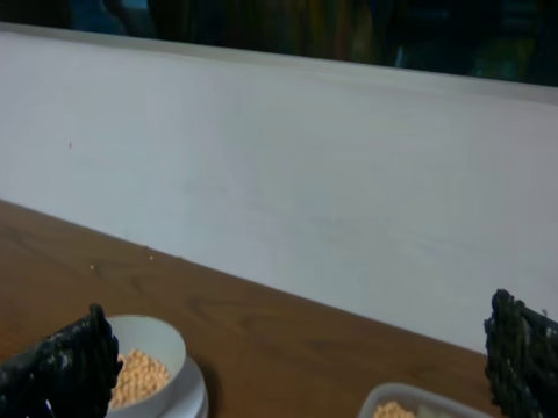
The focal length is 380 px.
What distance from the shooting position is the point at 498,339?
83 millimetres

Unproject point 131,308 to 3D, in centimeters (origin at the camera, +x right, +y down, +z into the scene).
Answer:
(-21.5, 14.5, 55.8)

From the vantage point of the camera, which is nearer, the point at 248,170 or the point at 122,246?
the point at 248,170

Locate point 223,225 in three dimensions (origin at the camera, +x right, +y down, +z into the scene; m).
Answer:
(-0.095, 0.029, 0.661)

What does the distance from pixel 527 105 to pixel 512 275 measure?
229 mm

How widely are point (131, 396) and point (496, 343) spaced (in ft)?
1.154

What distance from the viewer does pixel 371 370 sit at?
48.0cm

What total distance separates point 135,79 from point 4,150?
393 millimetres

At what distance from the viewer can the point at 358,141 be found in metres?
0.542

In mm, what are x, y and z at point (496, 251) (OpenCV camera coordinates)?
(302, 59, 509)

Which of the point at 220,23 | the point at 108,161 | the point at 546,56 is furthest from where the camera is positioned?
the point at 108,161

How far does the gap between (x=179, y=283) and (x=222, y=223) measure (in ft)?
0.404

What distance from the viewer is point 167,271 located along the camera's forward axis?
0.672 metres

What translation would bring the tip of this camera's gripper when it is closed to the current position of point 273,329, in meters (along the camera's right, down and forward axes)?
(-0.010, 0.139, 0.450)

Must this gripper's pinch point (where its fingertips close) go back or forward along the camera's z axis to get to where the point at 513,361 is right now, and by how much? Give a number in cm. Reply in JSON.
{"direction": "back", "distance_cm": 1.9}

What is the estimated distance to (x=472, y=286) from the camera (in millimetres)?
533

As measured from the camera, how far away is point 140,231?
735 millimetres

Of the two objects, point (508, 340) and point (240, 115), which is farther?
point (240, 115)

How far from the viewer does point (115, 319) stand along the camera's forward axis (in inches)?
15.35

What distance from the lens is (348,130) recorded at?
0.544m

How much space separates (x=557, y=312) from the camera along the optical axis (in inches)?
19.66

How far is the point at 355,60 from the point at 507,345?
0.573 meters

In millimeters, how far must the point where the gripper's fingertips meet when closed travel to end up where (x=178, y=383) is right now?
294

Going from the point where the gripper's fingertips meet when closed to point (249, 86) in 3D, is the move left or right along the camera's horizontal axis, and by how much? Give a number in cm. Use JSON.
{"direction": "left", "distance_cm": 4.8}

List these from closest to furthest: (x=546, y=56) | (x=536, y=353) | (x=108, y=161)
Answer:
(x=536, y=353)
(x=546, y=56)
(x=108, y=161)

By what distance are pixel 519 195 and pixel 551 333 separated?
0.493 metres

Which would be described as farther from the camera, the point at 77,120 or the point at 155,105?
the point at 77,120
